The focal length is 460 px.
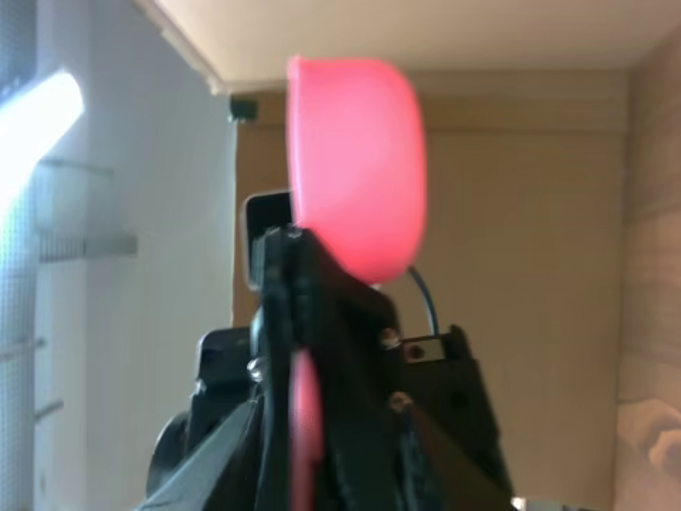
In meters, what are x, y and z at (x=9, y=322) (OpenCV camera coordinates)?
(-1.521, 0.309, 2.065)

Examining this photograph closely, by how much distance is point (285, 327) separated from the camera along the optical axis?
9.4 cm

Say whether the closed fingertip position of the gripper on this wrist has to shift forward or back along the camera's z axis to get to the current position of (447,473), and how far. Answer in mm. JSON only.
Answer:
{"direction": "back", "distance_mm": 30}

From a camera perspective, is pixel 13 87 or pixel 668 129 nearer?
pixel 668 129

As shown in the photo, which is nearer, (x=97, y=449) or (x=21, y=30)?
(x=21, y=30)

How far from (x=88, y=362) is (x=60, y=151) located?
1195 mm

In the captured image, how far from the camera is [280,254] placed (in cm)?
9.8

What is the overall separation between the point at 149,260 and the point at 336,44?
213.8 centimetres

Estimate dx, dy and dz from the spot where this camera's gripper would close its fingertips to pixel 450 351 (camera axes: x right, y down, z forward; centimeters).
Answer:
(4.2, 0.1, 7.5)

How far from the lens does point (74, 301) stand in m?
2.502

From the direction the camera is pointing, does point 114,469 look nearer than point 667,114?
No

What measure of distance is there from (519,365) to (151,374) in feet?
7.559

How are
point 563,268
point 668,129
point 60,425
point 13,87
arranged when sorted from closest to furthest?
1. point 668,129
2. point 563,268
3. point 13,87
4. point 60,425

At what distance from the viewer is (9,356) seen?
207.8 centimetres

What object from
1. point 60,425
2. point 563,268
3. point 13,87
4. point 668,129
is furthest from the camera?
point 60,425

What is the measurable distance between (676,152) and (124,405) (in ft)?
9.208

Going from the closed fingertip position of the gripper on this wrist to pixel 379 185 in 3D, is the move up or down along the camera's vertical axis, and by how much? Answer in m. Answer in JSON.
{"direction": "up", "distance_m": 0.053}

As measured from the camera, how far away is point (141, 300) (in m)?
2.586

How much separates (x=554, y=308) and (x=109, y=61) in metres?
2.639

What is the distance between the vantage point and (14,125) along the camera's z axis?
1568 mm

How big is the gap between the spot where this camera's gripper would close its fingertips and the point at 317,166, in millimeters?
64

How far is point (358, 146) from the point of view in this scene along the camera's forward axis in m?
0.123

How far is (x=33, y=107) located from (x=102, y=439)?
1.924m

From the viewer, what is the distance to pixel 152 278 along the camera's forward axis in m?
2.576

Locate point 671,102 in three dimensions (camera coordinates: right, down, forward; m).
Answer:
(0.494, -0.227, 0.687)

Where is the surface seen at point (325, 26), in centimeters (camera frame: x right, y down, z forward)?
(-2.3, -35.0, 69.9)

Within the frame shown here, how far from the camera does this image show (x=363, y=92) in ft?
0.425
